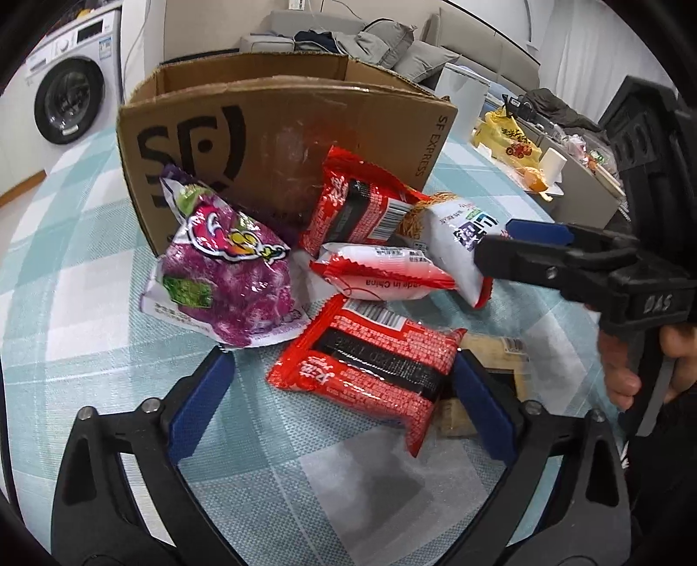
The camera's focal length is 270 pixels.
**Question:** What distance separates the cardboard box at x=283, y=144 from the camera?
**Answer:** 13.4 cm.

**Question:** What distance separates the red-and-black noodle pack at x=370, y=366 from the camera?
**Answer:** 11.5 cm.

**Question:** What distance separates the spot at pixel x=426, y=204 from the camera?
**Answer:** 16.5 cm.

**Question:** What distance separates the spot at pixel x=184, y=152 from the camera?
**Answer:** 11.0 cm.

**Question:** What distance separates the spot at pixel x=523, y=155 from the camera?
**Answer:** 70.9 cm.

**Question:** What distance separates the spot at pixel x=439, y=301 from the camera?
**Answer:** 17.9 cm.

